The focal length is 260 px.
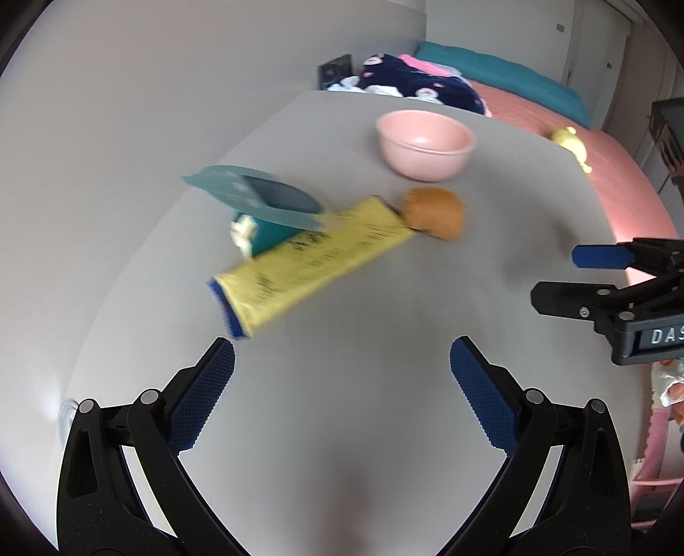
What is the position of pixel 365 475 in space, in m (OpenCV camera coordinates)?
(0.011, 0.106, 0.110)

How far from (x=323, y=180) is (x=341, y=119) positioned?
0.472 ft

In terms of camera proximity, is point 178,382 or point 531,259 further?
point 531,259

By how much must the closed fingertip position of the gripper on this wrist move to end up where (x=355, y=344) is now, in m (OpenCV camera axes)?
(0.007, 0.007, 0.021)

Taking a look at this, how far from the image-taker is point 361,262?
18.3 centimetres

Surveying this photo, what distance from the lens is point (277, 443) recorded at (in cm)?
12.1

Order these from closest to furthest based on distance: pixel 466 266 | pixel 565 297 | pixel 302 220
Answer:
1. pixel 565 297
2. pixel 302 220
3. pixel 466 266

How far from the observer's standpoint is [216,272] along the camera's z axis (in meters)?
0.185

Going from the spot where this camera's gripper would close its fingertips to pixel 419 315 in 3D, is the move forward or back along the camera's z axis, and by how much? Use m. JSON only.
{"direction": "forward", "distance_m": 0.029}

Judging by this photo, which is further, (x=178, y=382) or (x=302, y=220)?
(x=302, y=220)

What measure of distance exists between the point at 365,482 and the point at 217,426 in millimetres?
90

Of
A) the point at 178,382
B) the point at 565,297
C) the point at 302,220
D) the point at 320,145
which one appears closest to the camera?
the point at 178,382

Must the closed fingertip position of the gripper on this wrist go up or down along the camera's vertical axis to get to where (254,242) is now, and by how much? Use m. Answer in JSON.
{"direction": "up", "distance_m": 0.056}

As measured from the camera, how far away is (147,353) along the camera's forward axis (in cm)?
14.9

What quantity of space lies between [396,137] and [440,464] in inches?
10.57

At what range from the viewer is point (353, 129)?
0.965 ft

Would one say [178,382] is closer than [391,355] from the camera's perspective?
Yes

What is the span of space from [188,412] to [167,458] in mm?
26

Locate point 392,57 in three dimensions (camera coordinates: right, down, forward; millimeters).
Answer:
(119, -525, 471)

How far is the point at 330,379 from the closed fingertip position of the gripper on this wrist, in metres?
0.028

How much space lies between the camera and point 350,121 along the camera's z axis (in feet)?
1.011

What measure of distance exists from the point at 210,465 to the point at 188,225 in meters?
0.203

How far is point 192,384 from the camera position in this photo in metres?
0.071

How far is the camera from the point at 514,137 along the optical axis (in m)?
0.295

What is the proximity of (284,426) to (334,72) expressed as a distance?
604mm

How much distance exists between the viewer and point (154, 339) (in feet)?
0.510

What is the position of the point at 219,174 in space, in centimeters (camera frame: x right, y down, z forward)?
(-7.8, -6.3, 14.5)
